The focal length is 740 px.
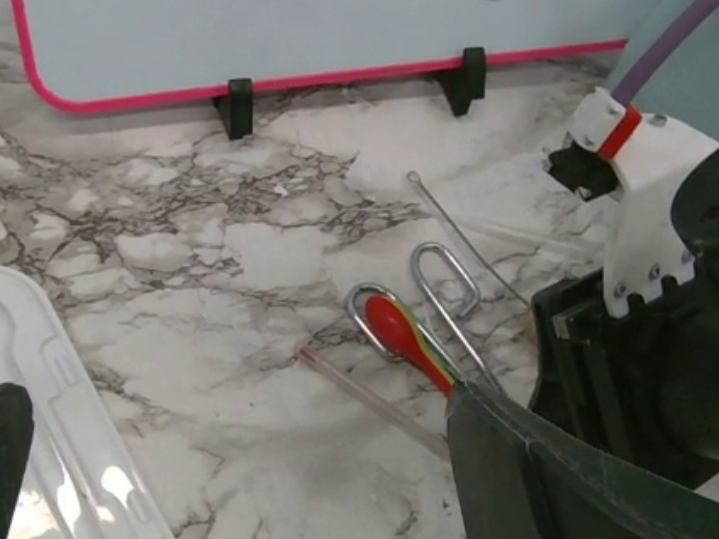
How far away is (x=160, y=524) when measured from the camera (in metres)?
0.324

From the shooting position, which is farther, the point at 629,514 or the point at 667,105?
the point at 667,105

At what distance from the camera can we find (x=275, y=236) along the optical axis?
41.4 cm

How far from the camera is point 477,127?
19.31 inches

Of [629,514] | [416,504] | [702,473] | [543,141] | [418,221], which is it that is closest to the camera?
[629,514]

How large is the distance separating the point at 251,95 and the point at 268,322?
125mm

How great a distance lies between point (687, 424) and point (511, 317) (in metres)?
0.168

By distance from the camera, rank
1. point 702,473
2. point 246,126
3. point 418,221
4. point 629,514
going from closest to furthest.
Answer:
point 629,514
point 702,473
point 246,126
point 418,221

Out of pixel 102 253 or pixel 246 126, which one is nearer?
pixel 102 253

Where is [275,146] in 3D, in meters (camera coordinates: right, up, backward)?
(-0.051, 0.073, -0.438)

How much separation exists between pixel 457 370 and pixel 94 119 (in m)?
0.248

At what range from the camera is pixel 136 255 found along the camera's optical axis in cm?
38.3

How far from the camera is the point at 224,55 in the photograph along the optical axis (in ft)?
1.329

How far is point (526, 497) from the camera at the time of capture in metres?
0.106

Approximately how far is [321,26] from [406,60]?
0.059 m

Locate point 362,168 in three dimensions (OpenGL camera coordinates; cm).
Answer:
(0.0, 6.1, -45.0)

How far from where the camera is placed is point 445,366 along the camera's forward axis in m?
0.409

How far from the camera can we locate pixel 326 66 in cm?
43.3

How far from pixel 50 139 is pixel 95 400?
0.504 feet

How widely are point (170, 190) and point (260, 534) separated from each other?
191mm

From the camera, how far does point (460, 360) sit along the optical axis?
419mm

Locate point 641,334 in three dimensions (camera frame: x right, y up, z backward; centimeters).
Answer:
(10.6, -2.5, -29.1)
